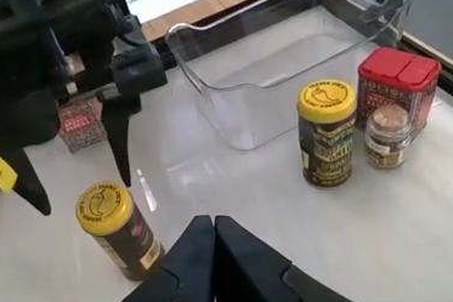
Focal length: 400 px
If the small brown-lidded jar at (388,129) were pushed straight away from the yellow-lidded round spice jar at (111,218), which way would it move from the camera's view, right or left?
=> Right
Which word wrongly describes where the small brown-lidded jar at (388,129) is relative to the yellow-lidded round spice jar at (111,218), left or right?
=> Left
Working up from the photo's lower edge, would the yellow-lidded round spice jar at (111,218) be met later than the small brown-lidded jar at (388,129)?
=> No
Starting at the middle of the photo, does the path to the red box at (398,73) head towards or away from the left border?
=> Away from
